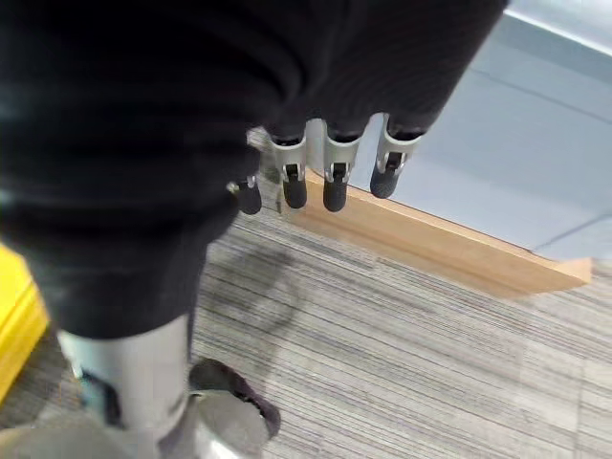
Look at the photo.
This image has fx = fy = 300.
Taking depth into account, pixel x=144, y=194 and pixel x=324, y=307 are 0.556 metres apart.
Taking depth into account, pixel x=254, y=224 and pixel x=453, y=171 are 0.377 metres apart.
Taking depth into account, pixel x=570, y=412 and pixel x=571, y=338 are 0.141 metres apart.
